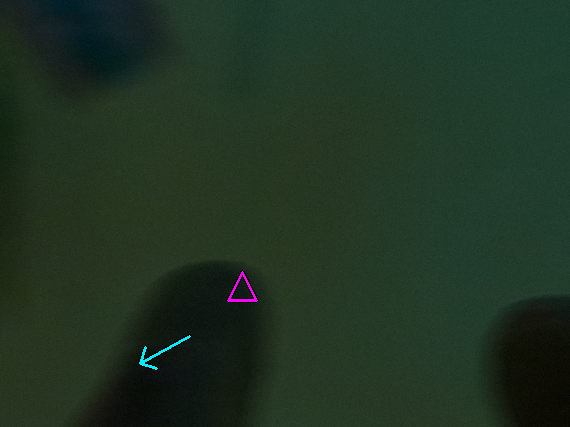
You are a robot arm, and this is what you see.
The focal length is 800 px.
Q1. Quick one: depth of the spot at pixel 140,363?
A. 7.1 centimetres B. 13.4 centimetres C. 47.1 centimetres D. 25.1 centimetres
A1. A. 7.1 centimetres

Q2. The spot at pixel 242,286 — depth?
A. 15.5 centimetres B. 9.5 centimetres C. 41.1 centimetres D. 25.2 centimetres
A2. B. 9.5 centimetres

